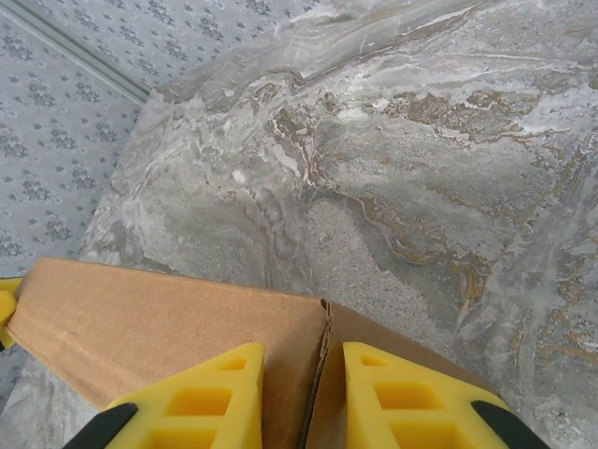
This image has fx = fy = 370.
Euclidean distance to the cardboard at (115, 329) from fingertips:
10 centimeters
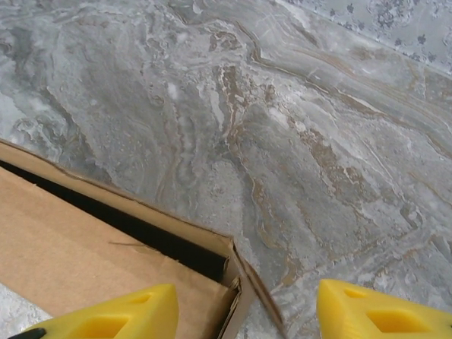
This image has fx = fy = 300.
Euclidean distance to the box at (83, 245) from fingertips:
10 centimeters
